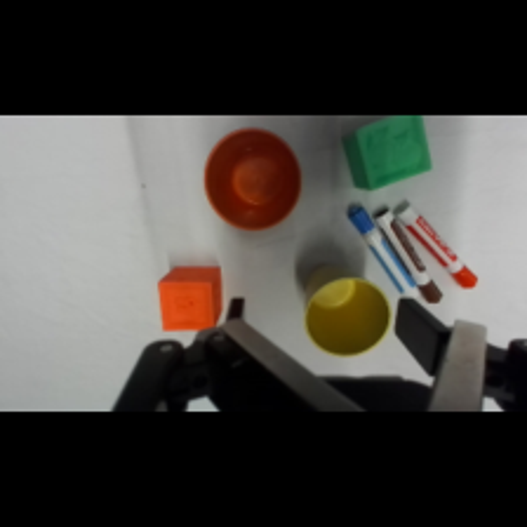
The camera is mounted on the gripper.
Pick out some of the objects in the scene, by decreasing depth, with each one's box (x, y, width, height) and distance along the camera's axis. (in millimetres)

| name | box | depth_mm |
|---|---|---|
| yellow cup | [306, 266, 87, 92] | 325 |
| blue marker | [348, 207, 71, 89] | 319 |
| orange bowl | [205, 129, 96, 102] | 306 |
| brown marker | [376, 209, 66, 94] | 305 |
| red marker | [398, 205, 80, 84] | 301 |
| orange cube | [158, 268, 63, 64] | 295 |
| green cube | [343, 115, 90, 76] | 251 |

